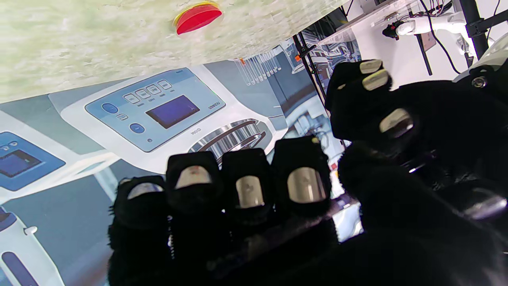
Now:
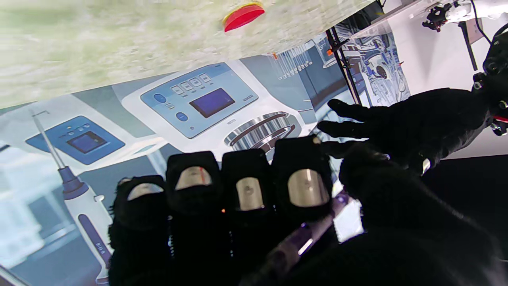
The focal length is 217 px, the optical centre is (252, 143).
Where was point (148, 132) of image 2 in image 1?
[95, 147]
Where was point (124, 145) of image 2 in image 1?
[64, 165]
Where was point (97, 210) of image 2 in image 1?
[29, 245]
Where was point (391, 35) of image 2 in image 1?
[355, 42]
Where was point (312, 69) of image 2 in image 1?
[281, 74]
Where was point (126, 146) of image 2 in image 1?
[67, 165]
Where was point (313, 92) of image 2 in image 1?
[283, 98]
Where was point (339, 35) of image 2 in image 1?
[307, 42]
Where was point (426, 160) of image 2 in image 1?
hidden
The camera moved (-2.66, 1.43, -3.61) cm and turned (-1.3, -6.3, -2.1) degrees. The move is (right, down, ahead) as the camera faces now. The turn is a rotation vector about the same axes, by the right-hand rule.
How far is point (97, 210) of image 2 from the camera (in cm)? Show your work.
Same point in image 1: (29, 245)
Lens distortion: too large to triangulate
Depth ≈ 42.9 cm
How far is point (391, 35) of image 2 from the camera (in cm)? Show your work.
Same point in image 1: (355, 42)
Lens distortion: small
With the camera's turn undone = (355, 42) rotated by (1.3, 6.3, 2.1) degrees = (391, 34)
Disparity in y = 34 - 35 = -1 px, too small to triangulate
Depth ≈ 264.6 cm
